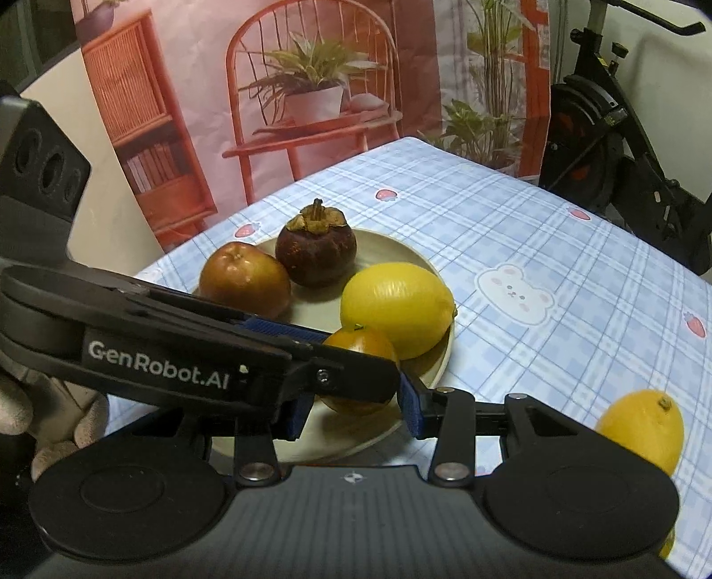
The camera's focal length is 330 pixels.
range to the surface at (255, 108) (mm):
672
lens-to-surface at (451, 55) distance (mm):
667
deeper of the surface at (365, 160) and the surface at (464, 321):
surface at (365, 160)
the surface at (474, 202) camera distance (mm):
331
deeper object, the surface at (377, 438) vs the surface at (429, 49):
surface at (429, 49)
